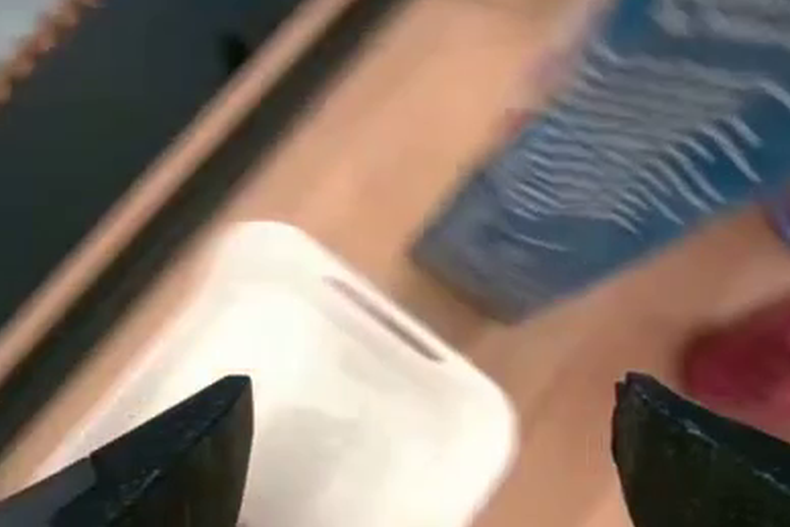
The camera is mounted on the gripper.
Operator: by how far is the tub at pixel (316, 420) above or below the gripper axis in the wrist cam image
Robot: down by 4 inches
Operator: If I'm looking through this camera, how far away is the tub at pixel (316, 420)?
Robot: 12 inches
Operator: In this wrist-cam shot, is the tub at pixel (316, 420) on the left or the right side of the fingers?
Robot: left
